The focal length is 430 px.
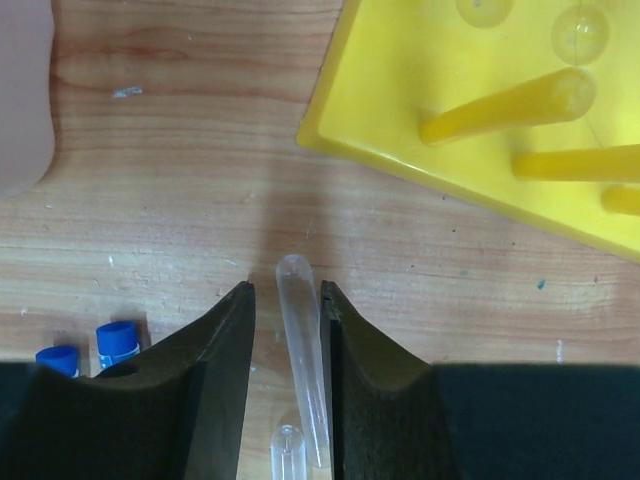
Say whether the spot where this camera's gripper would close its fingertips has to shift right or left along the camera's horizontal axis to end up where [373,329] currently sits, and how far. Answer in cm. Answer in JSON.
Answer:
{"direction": "right", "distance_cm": 2.4}

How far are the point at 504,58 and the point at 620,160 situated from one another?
0.178 feet

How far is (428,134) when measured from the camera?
12.8 cm

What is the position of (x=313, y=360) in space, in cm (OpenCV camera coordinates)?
(-0.2, 4.4, 15.7)

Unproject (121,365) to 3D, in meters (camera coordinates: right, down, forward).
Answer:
(-0.037, 0.023, 0.078)

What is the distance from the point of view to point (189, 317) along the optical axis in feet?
0.499

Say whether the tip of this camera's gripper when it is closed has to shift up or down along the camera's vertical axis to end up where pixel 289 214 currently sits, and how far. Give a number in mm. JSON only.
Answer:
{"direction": "up", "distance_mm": 27}

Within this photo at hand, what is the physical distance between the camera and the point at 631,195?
0.132m

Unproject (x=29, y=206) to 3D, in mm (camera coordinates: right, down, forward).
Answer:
(-99, -11, 142)

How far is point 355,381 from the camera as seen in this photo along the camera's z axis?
0.222 ft

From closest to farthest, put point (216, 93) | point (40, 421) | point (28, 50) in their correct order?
point (40, 421)
point (28, 50)
point (216, 93)

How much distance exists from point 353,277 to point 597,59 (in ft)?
0.335

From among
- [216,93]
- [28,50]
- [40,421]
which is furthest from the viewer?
[216,93]

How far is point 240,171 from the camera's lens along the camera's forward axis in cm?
14.5

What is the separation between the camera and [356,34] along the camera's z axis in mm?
127

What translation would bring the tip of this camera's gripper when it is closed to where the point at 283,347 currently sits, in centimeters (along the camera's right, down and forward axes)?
(-0.2, 2.0, 0.7)

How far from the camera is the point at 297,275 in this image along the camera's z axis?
152 mm

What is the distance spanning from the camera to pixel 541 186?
0.455ft

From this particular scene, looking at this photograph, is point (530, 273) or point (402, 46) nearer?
point (402, 46)

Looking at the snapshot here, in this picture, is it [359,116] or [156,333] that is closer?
[359,116]

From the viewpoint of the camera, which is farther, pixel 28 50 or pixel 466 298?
pixel 466 298

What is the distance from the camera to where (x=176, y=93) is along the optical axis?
0.140 meters

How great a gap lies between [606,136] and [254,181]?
11.3cm

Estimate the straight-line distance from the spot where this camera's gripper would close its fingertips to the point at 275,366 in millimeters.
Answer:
29

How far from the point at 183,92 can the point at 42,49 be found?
0.042 meters

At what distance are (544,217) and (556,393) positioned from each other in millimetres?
122

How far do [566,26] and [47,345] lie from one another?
0.201m
